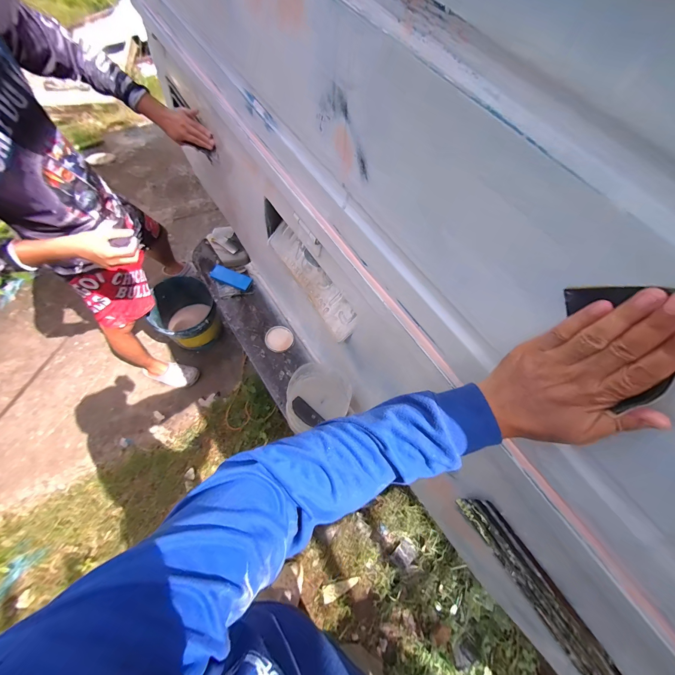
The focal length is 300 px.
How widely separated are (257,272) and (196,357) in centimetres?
85.8

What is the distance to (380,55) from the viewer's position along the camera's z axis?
296 mm

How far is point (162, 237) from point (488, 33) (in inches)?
57.82

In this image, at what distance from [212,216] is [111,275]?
4.364 feet

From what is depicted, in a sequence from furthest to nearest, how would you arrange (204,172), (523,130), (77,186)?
(204,172) → (77,186) → (523,130)

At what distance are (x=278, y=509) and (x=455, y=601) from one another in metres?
1.325

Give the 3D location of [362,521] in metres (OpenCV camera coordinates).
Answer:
(0.109, 0.815, 1.311)

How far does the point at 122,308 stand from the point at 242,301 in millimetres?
465

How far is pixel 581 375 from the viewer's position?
9.73 inches

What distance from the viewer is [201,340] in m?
1.521

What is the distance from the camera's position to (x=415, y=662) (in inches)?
42.74

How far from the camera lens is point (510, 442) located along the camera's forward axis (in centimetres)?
40.1

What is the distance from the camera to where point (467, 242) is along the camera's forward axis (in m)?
0.313

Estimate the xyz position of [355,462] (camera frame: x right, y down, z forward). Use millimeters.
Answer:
(19, 130, 307)

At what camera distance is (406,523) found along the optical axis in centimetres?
130.7

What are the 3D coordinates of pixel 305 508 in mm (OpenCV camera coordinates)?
(-33, 176, 304)

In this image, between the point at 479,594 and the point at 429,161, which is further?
the point at 479,594

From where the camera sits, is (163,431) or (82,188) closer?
(82,188)

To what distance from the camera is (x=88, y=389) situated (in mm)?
1535

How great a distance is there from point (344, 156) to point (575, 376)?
14.90 inches

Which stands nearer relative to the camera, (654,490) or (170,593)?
(170,593)

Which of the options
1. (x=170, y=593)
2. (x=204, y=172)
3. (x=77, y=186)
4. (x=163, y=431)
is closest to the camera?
(x=170, y=593)

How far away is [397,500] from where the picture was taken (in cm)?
135.5
